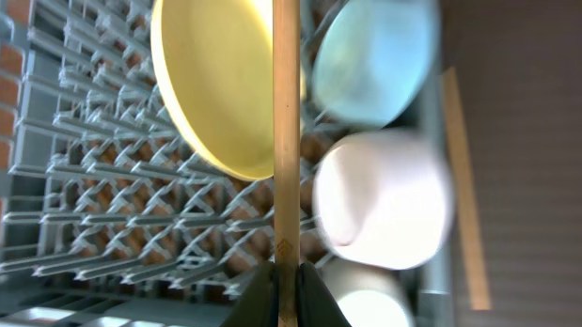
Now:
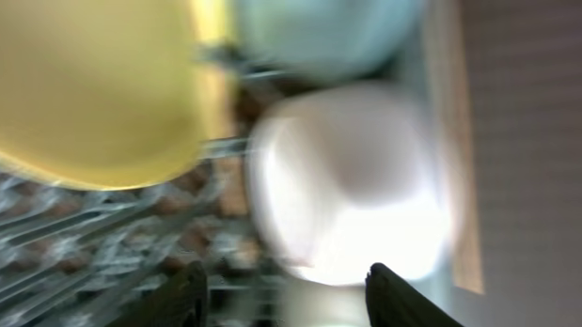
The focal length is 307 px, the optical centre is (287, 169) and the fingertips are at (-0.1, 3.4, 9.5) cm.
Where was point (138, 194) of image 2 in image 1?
[217, 206]
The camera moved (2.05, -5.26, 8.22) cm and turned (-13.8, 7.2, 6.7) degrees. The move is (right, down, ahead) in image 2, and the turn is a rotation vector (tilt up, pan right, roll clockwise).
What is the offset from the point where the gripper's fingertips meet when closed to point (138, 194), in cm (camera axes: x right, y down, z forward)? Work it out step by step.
Same point in image 1: (217, 206)
Lens distortion: small
Without the rotation = (217, 206) rotated by (13.8, -7.2, -6.7) degrees = (176, 142)
Shift in y = 142 − 194 = -52 px
Pixels from centre = 142 − 169 = -27 px
Depth = (focal length × move down − pixels from centre × move ahead) ÷ shift = (307 × (-5.26) − (-27) × 8.22) ÷ (-52) = (-1614.82 − (-221.94)) ÷ (-52) = -1392.88 ÷ (-52) = 26.8 cm
Right of the camera = (x − centre x) × depth ÷ focal length = (138 − 287) × 26.8 ÷ 307 = -13.0 cm
Down from the camera = (y − centre y) × depth ÷ focal length = (194 − 169) × 26.8 ÷ 307 = 2.2 cm
From the fingertips = (right, down, depth) − fingertips = (-13.0, 2.2, 26.8) − (-0.1, 3.4, 9.5) = (-12.9, -1.2, 17.3) cm
Between the fingers? no
